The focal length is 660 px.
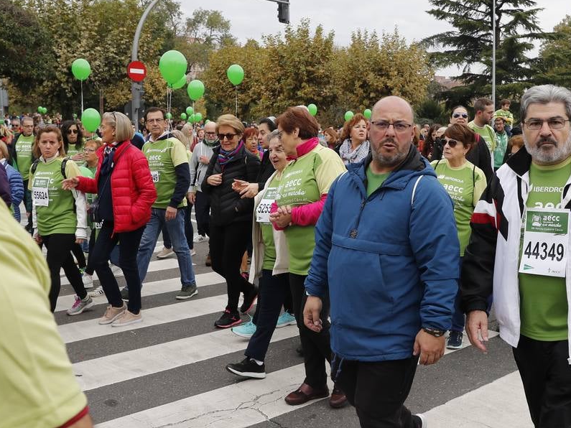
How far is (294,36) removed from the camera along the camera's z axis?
3519 centimetres

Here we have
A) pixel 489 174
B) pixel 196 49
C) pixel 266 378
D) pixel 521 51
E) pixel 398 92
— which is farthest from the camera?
pixel 196 49

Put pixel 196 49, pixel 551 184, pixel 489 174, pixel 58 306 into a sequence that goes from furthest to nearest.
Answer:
pixel 196 49
pixel 58 306
pixel 489 174
pixel 551 184

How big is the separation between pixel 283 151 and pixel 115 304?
2.60 metres

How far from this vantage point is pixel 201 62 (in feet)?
248

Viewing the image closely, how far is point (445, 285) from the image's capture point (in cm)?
297

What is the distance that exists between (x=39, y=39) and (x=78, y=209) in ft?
85.1

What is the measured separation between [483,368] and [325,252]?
2.40 meters

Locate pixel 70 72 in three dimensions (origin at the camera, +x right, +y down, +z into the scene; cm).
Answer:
(-1023, -679, 3228)

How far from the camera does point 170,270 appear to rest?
9285 mm

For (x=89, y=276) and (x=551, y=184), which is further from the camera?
(x=89, y=276)

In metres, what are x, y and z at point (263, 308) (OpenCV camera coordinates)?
(-0.16, 0.73, 5.15)

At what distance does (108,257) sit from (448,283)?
4.36m

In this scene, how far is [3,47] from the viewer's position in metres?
28.5

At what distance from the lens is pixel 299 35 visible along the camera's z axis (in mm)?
35050

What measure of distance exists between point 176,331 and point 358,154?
17.3 ft

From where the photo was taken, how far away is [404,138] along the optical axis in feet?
10.6

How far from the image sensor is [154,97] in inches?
1765

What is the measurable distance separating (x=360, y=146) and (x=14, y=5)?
24.8 m

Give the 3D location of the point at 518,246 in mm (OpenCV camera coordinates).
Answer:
(1087, 153, 3010)

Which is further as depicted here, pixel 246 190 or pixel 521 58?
pixel 521 58

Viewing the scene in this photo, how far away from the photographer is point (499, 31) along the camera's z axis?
42989mm

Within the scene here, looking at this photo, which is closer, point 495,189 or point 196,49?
point 495,189
